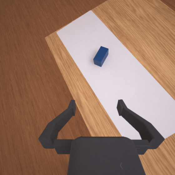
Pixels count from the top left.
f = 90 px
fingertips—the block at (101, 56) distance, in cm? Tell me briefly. About 26.7cm.
